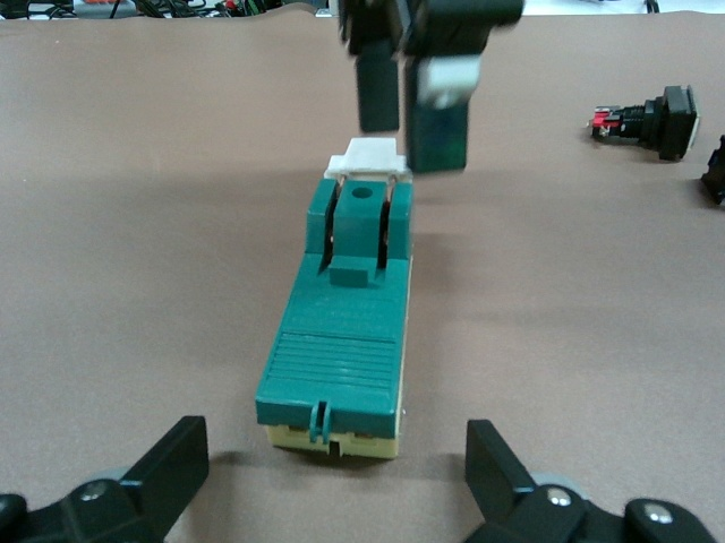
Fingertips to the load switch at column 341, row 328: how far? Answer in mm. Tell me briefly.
46 mm.
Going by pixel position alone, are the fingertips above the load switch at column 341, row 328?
No.
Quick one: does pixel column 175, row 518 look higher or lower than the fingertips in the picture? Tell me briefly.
Pixel column 175, row 518 is lower in the picture.
